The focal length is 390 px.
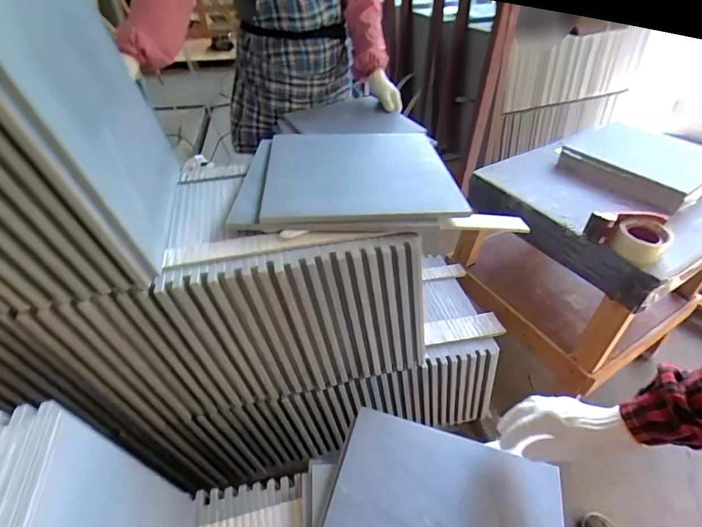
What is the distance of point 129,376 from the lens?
0.568 m

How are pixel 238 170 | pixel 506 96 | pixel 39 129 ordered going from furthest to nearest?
1. pixel 506 96
2. pixel 238 170
3. pixel 39 129

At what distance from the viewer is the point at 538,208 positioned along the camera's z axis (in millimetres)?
937

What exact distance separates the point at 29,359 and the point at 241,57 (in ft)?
3.720

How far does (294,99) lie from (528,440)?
1.173 meters

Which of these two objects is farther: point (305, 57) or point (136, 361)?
point (305, 57)

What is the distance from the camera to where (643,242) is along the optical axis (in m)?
0.770

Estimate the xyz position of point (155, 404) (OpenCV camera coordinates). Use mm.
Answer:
(-315, 227, 626)

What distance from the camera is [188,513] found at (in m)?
0.553

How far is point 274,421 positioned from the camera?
2.514 feet

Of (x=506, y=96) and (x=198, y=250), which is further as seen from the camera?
(x=506, y=96)

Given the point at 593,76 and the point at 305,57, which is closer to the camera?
the point at 305,57

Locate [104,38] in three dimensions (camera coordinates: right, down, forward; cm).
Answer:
(-30.0, -27.4, 47.3)

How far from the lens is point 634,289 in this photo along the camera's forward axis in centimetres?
77.7

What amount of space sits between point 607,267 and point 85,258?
3.015 ft

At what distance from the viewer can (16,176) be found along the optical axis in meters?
0.365

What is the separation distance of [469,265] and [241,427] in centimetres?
79.6

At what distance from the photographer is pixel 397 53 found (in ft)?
4.794

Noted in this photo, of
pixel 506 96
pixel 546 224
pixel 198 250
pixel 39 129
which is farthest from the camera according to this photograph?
pixel 506 96

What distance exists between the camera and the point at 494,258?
1.192m

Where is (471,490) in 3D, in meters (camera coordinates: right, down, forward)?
(0.173, 0.325, 0.557)

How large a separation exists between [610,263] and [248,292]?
29.14 inches

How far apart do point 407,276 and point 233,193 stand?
13.28 inches
